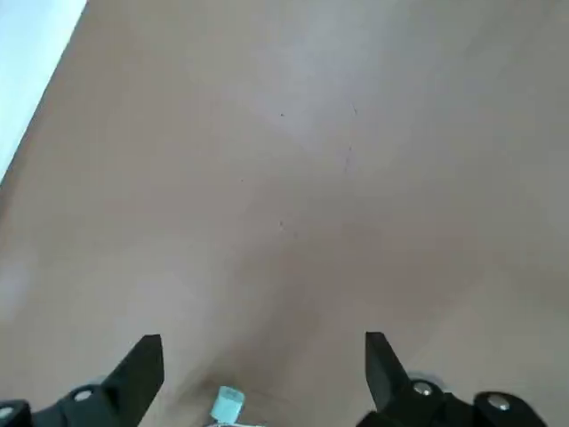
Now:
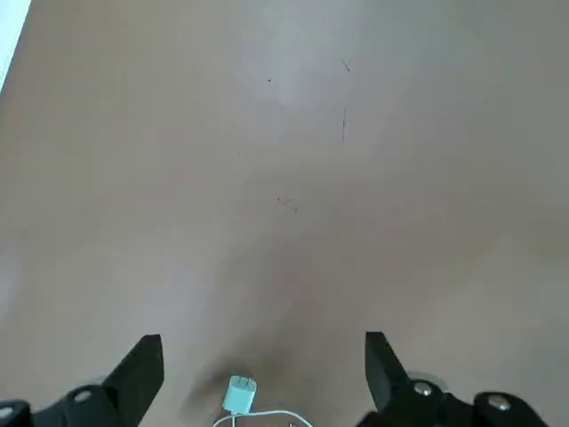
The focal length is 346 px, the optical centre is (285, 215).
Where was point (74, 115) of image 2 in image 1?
[99, 131]
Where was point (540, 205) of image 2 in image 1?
[528, 251]
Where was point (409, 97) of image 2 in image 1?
[409, 140]
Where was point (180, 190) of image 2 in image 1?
[189, 208]
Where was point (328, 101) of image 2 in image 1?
[333, 138]
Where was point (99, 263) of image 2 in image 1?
[107, 268]
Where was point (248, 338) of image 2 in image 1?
[240, 351]
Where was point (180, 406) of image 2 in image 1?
[169, 411]
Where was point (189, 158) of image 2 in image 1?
[200, 179]
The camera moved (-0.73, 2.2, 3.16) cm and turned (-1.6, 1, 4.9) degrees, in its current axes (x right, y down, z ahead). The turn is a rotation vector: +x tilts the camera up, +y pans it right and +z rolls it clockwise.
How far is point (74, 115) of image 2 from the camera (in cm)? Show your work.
Match in image 1: (99, 131)
Lens distortion: small
With the camera's turn undone = (99, 131) rotated by (1.6, -1, -4.9) degrees = (83, 137)
Disparity in y = 137 - 115 = 22 px
Pixels from centre = 137 - 215 = -78 px
Depth = (focal length * move down - pixels from centre * move ahead) / disparity = (346 * 2.2 - (-78) * 3.16) / 22 = (761.2 - (-246.48)) / 22 = 1007.68 / 22 = 45.8 cm
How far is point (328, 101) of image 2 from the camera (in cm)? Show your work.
Match in image 1: (333, 138)
Lens distortion: small
With the camera's turn undone = (333, 138) rotated by (1.6, -1, -4.9) degrees = (320, 124)
Disparity in y = 124 - 101 = 23 px
Pixels from centre = 124 - 215 = -91 px
Depth = (focal length * move down - pixels from centre * move ahead) / disparity = (346 * 2.2 - (-91) * 3.16) / 23 = (761.2 - (-287.56)) / 23 = 1048.76 / 23 = 45.6 cm
